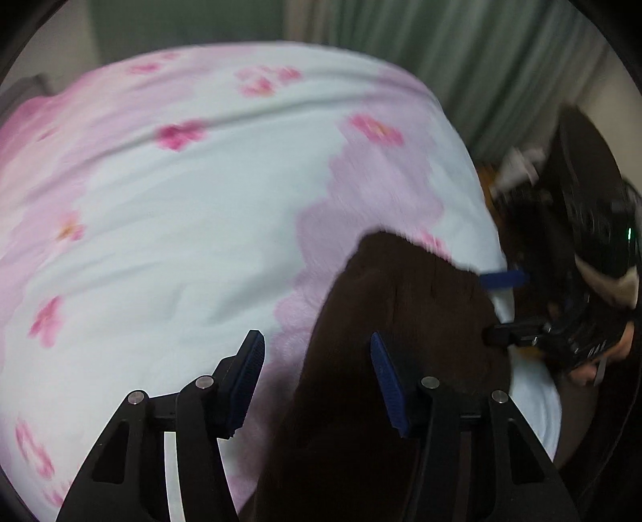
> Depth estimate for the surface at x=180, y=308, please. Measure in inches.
~6.1 in
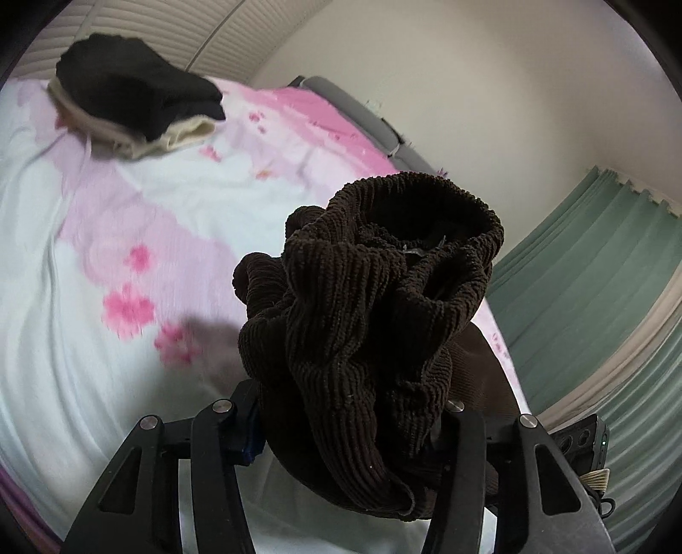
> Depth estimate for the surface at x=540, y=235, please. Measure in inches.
~77.3 in
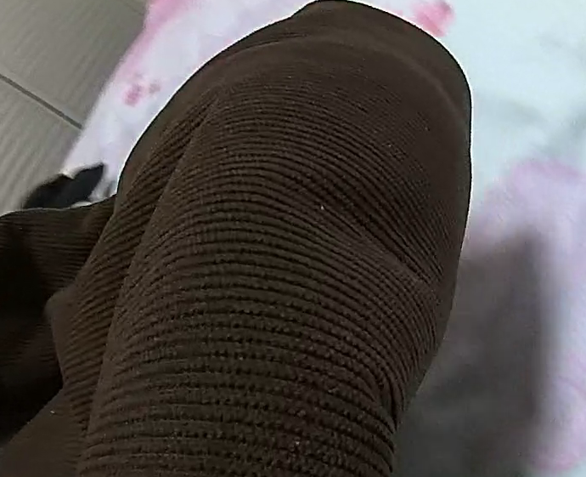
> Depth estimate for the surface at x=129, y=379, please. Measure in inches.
~2.7 in
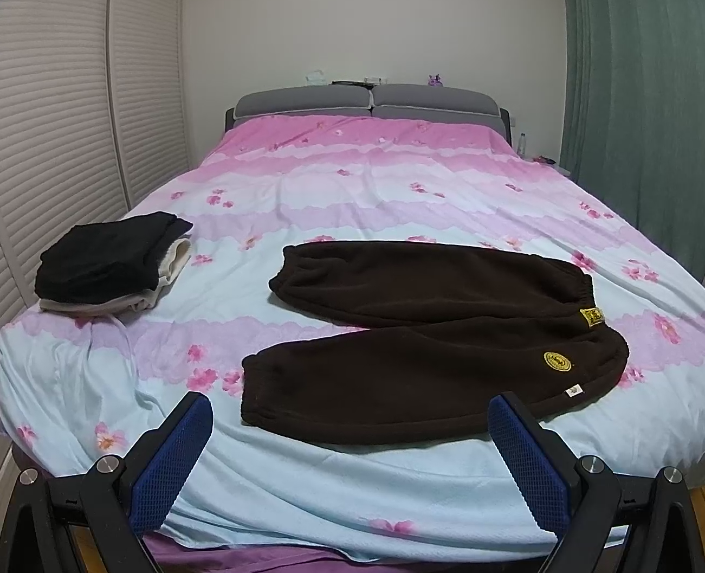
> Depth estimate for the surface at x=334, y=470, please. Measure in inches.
~11.2 in
